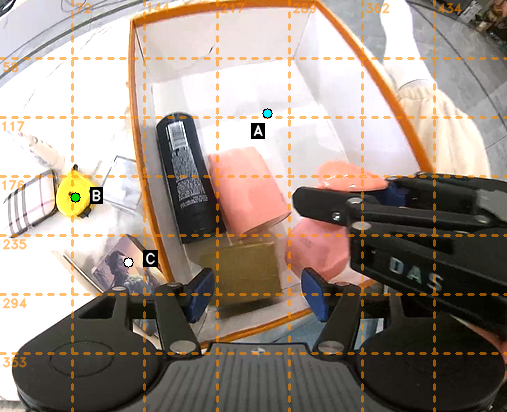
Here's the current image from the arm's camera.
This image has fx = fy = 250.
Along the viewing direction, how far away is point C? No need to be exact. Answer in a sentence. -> It's 205 mm away.
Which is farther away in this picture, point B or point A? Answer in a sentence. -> Point A is the more distant one.
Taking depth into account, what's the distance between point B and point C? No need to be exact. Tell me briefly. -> Straight line: 96 mm.
